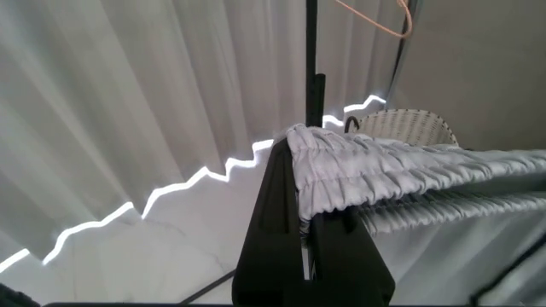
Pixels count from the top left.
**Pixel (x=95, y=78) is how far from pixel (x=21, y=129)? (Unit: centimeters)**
29.2 centimeters

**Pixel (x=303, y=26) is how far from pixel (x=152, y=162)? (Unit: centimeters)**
94.3 centimeters

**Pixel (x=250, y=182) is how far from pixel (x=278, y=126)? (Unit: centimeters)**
35.1 centimeters

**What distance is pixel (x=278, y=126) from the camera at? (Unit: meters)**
1.543 meters

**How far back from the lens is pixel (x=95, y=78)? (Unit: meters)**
0.964 meters

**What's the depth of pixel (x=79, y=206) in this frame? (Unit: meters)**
1.198 meters

